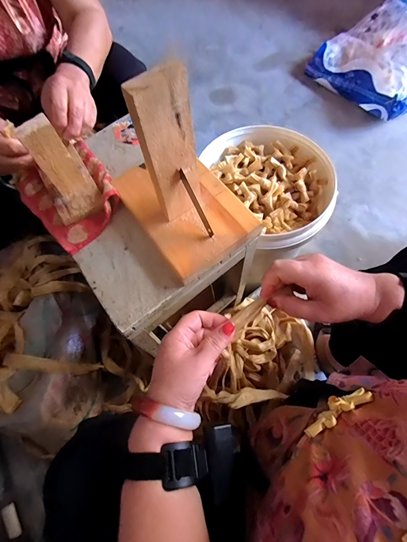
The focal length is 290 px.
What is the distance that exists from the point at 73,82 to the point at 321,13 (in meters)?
1.715

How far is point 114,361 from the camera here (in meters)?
0.763

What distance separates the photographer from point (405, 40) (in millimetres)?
1033

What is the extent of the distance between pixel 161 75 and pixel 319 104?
4.156ft

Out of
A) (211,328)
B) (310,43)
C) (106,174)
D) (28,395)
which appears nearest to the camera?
(211,328)

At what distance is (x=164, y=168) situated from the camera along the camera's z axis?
0.336 meters

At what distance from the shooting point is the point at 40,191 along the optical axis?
1.640 feet

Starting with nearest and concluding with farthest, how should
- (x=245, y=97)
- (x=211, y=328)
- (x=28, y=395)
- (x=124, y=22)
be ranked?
(x=211, y=328), (x=28, y=395), (x=245, y=97), (x=124, y=22)

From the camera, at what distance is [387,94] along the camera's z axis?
1107mm

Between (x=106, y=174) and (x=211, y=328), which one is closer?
(x=211, y=328)

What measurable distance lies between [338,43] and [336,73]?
15.1 centimetres

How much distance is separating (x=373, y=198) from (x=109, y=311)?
1016 millimetres

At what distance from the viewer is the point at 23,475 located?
2.394 ft

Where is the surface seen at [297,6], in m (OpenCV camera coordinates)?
(0.485, -1.368, 1.507)

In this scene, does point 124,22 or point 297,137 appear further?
point 124,22

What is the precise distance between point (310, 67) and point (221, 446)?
4.928ft

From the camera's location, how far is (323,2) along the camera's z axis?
1500mm

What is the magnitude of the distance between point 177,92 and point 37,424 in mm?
689

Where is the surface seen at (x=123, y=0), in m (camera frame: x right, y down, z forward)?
(-0.473, -1.589, 1.718)

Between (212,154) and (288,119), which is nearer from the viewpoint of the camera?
(212,154)

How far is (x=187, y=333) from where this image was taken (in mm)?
324

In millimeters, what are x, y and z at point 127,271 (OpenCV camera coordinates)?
(-111, 0, 426)

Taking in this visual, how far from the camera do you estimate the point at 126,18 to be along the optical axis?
1664mm
